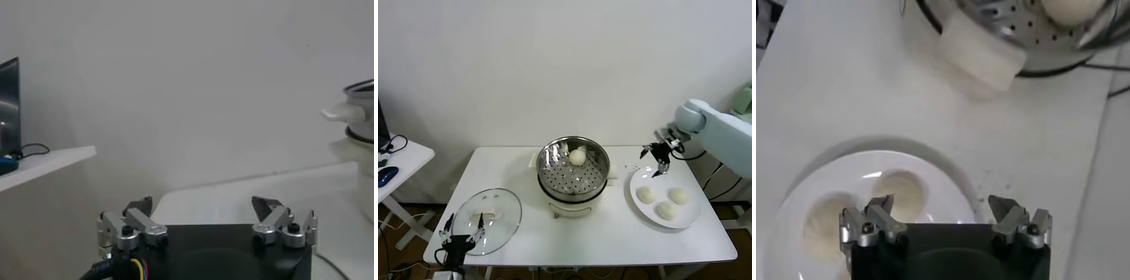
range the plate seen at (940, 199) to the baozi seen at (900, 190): 2.6 inches
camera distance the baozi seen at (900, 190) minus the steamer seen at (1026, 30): 3.5 inches
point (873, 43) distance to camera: 16.2 inches
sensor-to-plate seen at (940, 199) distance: 16.0 inches
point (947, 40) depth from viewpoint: 9.2 inches
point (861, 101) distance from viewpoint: 15.8 inches
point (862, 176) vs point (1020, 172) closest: point (862, 176)
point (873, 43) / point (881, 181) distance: 8.9 inches
